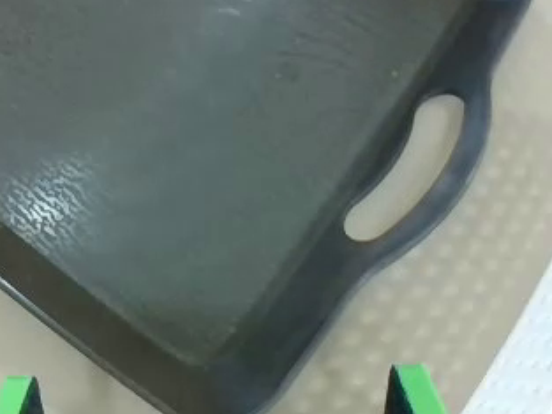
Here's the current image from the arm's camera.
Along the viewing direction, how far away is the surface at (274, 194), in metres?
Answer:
0.272
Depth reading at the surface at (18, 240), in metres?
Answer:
0.239
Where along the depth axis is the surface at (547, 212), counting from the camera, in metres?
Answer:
0.312
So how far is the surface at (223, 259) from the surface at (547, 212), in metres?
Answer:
0.171
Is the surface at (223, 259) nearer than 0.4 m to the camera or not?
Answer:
yes
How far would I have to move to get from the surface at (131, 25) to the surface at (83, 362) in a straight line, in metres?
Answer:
0.144
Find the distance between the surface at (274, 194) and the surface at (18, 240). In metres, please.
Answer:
0.108
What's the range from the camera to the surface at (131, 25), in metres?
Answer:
0.264
